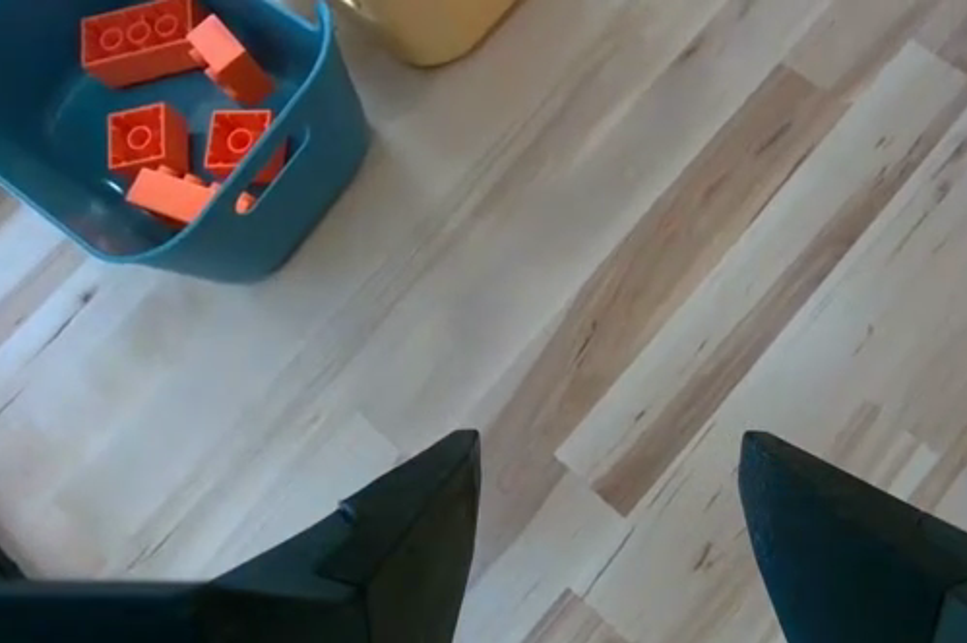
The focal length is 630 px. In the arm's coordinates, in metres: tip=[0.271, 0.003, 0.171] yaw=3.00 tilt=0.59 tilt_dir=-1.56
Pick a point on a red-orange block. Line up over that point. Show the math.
Red-orange block: pixel (146, 138)
Spot straight below the gripper: (627, 489)
Offset right in the picture ≈ -0.253 m
Offset up in the picture ≈ 0.186 m
Picture right, in the arm's axes = (cos(yaw), sin(yaw)) = (cos(3.00), sin(3.00)) = (-0.990, 0.141)
Picture up, in the arm's axes = (-sin(yaw), cos(yaw)) = (-0.141, -0.990)
Move = offset right × picture right + offset up × picture up = -0.253 × (-0.990, 0.141) + 0.186 × (-0.141, -0.990) = (0.224, -0.220) m
New position = tip + move = (0.271, 0.003) + (0.224, -0.220) = (0.495, -0.217) m
Length of the move = √(0.224² + (-0.220)²) = 0.314 m
Lined up before the move (within 0.02 m)? 0.314 ≥ 0.02, so no
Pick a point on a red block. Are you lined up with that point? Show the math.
Red block: pixel (134, 39)
Spot straight below the gripper: (627, 489)
Offset right in the picture ≈ -0.266 m
Offset up in the picture ≈ 0.246 m
Picture right, in the arm's axes = (cos(yaw), sin(yaw)) = (cos(3.00), sin(3.00)) = (-0.990, 0.141)
Picture up, in the arm's axes = (-sin(yaw), cos(yaw)) = (-0.141, -0.990)
Move = offset right × picture right + offset up × picture up = -0.266 × (-0.990, 0.141) + 0.246 × (-0.141, -0.990) = (0.229, -0.281) m
New position = tip + move = (0.271, 0.003) + (0.229, -0.281) = (0.500, -0.278) m
Length of the move = √(0.229² + (-0.281)²) = 0.362 m
Lined up (within 0.02 m)? 0.362 ≥ 0.02, so no
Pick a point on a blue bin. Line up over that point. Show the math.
Blue bin: pixel (26, 107)
Spot straight below the gripper: (627, 489)
Offset right in the picture ≈ -0.330 m
Offset up in the picture ≈ 0.211 m
Picture right, in the arm's axes = (cos(yaw), sin(yaw)) = (cos(3.00), sin(3.00)) = (-0.990, 0.141)
Picture up, in the arm's axes = (-sin(yaw), cos(yaw)) = (-0.141, -0.990)
Move = offset right × picture right + offset up × picture up = -0.330 × (-0.990, 0.141) + 0.211 × (-0.141, -0.990) = (0.297, -0.255) m
New position = tip + move = (0.271, 0.003) + (0.297, -0.255) = (0.568, -0.252) m
Length of the move = √(0.297² + (-0.255)²) = 0.391 m
Lined up before the move (within 0.02 m)? 0.391 ≥ 0.02, so no
